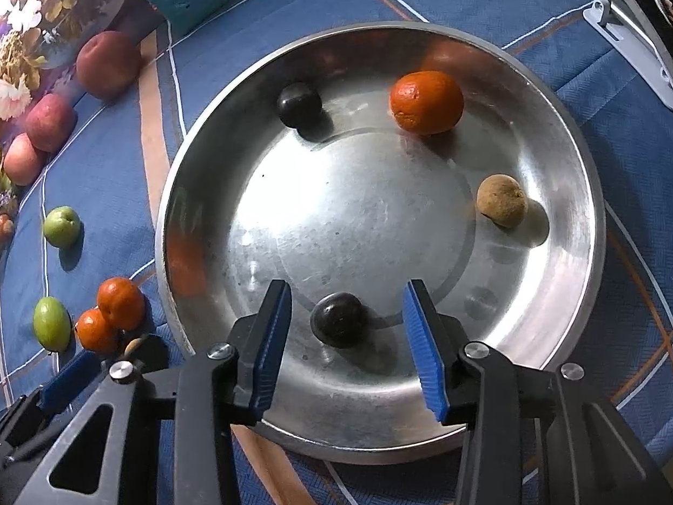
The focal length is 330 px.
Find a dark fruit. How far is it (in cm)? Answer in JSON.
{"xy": [339, 319], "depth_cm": 14.3}
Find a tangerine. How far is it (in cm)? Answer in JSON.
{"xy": [426, 101], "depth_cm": 15.2}
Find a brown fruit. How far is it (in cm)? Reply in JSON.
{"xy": [501, 200], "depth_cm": 13.8}
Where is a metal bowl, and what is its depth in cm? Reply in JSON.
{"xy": [584, 178], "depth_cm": 12.1}
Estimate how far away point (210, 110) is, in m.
0.189
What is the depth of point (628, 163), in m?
0.143
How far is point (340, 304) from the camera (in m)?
0.146
